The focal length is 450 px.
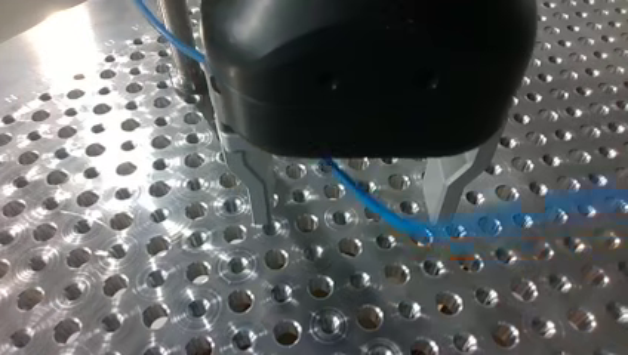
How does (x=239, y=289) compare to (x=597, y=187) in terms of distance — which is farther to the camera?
(x=597, y=187)

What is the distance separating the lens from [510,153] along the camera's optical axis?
8.10 inches

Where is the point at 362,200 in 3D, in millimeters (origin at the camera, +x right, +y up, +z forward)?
(18, -4, 187)

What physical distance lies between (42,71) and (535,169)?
252 mm

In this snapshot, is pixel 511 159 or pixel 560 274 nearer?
pixel 560 274

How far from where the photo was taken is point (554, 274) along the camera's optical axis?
16.7cm

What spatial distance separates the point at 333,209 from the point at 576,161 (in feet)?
0.371

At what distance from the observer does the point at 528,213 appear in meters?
0.184

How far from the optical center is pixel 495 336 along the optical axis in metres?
0.152

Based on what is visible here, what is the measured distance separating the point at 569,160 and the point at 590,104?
46 millimetres

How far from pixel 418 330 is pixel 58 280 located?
0.128 metres

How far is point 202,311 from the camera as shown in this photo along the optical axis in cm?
15.6

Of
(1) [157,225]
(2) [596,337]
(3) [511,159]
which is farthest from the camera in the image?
(3) [511,159]

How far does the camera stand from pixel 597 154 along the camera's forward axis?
8.13 inches

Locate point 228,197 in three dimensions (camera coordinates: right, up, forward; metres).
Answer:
(-0.038, -0.003, 0.188)

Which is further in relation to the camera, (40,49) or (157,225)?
(40,49)

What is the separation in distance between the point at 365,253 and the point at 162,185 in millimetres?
91

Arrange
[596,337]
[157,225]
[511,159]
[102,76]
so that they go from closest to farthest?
1. [596,337]
2. [157,225]
3. [511,159]
4. [102,76]

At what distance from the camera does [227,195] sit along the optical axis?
7.42 inches

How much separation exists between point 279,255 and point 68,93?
14.5 centimetres

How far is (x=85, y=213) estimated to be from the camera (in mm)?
182

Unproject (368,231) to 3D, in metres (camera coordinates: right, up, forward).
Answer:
(0.019, -0.016, 0.177)

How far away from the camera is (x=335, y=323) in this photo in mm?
154
